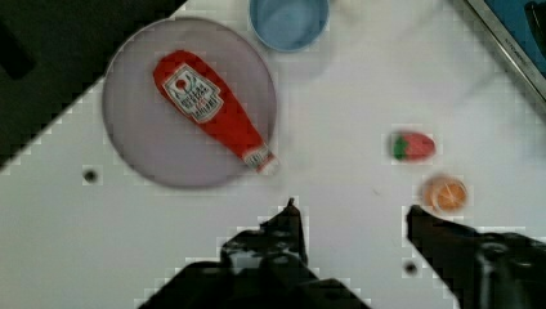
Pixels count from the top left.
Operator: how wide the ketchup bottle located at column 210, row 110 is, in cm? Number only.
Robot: 6
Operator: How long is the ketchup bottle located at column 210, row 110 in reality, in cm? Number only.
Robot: 21
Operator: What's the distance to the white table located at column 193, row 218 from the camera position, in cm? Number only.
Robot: 58
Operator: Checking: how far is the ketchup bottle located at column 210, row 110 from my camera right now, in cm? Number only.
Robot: 52
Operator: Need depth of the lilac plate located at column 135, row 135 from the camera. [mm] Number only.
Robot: 555
